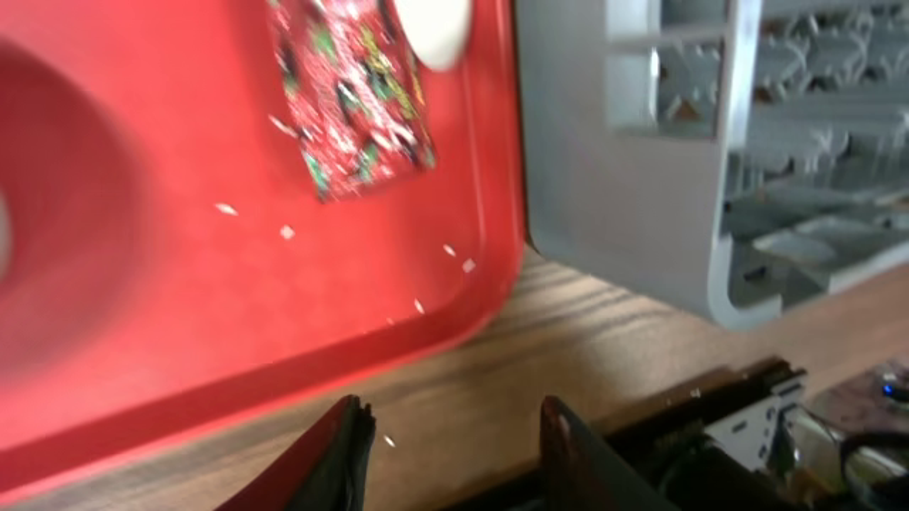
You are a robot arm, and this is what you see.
(1) Which direction, right or left, do you sweep the red snack wrapper to get it closer to the gripper, as the camera sees it?
A: right
B: left
Solution: A
(2) Should a hand pushing the red snack wrapper toward the gripper rest on its left side, camera's view?
A: yes
B: no
Solution: A
